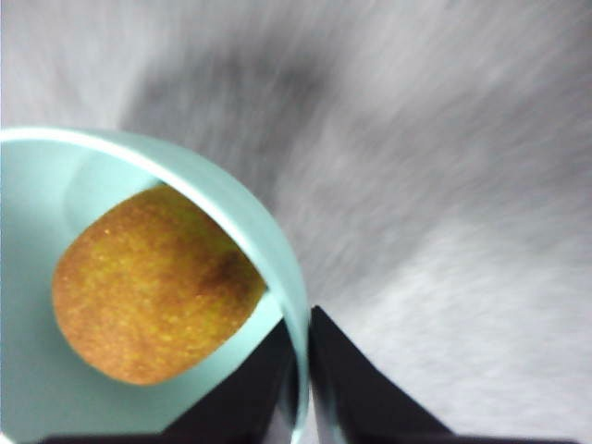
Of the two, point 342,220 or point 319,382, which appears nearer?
point 319,382

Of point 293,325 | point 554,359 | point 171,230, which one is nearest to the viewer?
point 293,325

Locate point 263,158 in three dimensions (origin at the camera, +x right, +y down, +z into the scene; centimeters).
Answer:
(-1.5, -2.3, 15.4)

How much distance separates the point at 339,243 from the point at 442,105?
0.201ft

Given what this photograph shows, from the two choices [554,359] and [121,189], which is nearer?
[121,189]

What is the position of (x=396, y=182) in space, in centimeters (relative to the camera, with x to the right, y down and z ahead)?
(3.3, -1.4, 14.8)

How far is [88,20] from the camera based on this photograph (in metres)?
0.15

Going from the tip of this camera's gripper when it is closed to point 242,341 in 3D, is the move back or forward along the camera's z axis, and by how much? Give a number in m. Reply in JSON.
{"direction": "forward", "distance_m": 0.031}

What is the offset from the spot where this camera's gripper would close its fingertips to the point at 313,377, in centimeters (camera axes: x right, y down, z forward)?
(0.2, 1.2, -1.3)

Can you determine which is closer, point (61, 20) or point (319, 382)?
point (319, 382)

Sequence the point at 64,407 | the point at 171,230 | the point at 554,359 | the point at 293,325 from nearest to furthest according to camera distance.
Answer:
1. the point at 293,325
2. the point at 171,230
3. the point at 64,407
4. the point at 554,359

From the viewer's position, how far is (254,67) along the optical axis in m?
0.14

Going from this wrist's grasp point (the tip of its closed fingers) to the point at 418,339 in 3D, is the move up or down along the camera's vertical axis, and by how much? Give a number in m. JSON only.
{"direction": "down", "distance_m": 0.019}

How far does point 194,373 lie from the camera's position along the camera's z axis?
0.16 metres

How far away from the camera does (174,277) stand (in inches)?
4.54

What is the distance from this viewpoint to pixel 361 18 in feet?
0.43

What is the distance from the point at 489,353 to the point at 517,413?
0.106 feet

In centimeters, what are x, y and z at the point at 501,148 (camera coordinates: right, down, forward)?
(6.5, -2.4, 13.8)

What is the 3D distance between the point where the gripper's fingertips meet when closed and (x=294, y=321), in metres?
0.03

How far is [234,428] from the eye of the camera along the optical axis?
0.07m

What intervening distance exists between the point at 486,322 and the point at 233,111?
124mm

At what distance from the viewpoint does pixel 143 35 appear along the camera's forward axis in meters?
0.14

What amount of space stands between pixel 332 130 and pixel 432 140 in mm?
34

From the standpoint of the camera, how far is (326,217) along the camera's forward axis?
0.520ft

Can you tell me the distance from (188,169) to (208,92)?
0.225 ft

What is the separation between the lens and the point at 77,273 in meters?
0.12
